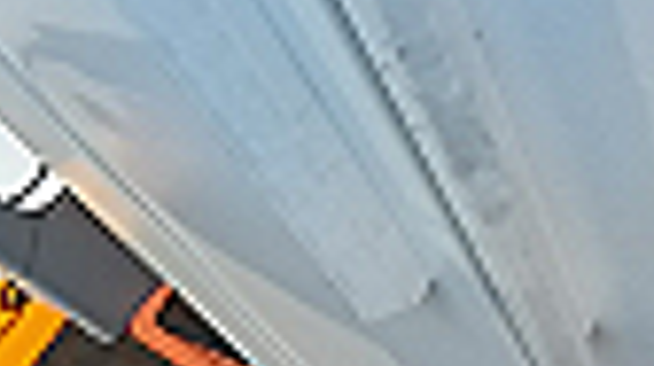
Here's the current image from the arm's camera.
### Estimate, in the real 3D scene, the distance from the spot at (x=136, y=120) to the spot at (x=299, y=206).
Measured point to point, the spot at (x=136, y=120) and the spot at (x=299, y=206) are 0.143 meters apart.

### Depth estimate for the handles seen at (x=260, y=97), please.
Measured from the camera, the handles seen at (x=260, y=97) is 0.207 meters away.

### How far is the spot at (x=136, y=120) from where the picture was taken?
From the lens, the spot at (x=136, y=120) is about 0.338 meters away.

